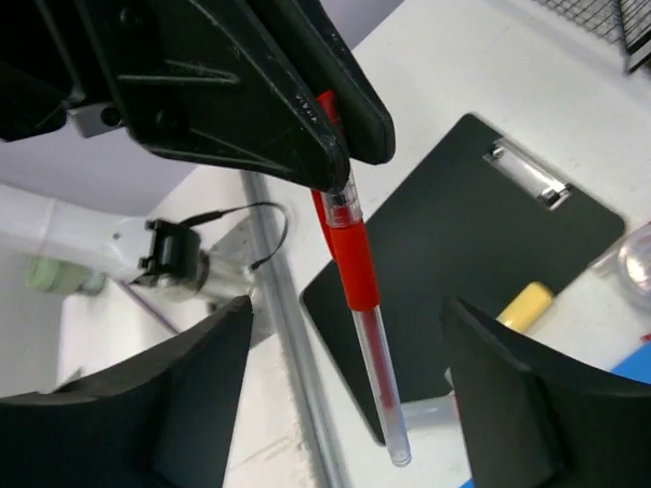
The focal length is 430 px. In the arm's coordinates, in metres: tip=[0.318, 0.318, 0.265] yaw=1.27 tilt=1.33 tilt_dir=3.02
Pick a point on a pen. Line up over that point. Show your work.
Pen: pixel (362, 303)
Spot straight below the gripper: (540, 379)
Error right in the image ≈ 0.019 m, ignoring height (the point only appears left of the landing spot because of the viewpoint)
Error up in the image ≈ -0.006 m, ignoring height (the point only appears above the landing spot because of the viewpoint)
Image right, in the arm's axes = (cos(yaw), sin(yaw)) = (cos(1.27), sin(1.27)) = (0.296, 0.955)
Image up, in the arm's axes = (-sin(yaw), cos(yaw)) = (-0.955, 0.296)
Move = error right · image right + error up · image up = 0.019 · (0.296, 0.955) + (-0.006) · (-0.955, 0.296) = (0.011, 0.016) m
Goal = tip + move = (0.318, 0.318) + (0.011, 0.016) = (0.329, 0.334) m
Length of the move = √(0.011² + 0.016²) = 0.019 m
Lined up to begin with (within 0.02 m)? 0.019 < 0.02, so yes
